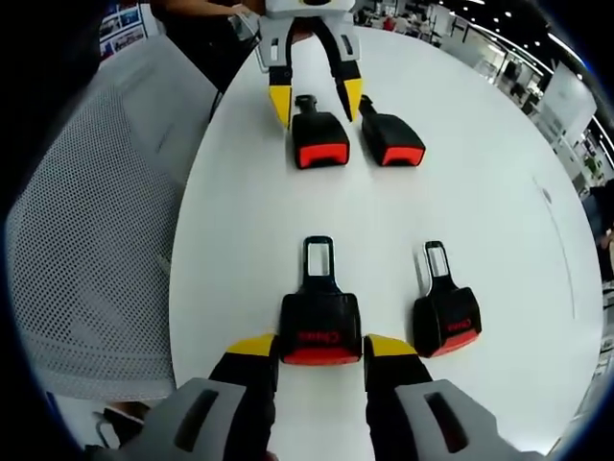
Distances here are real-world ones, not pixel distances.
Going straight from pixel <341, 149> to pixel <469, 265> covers 6.5 inches.
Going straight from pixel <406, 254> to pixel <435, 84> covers 18.4 inches.
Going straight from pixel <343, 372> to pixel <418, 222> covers 5.6 inches.
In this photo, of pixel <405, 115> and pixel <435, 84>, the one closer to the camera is pixel <405, 115>.
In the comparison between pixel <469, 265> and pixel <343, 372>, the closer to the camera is pixel <343, 372>.
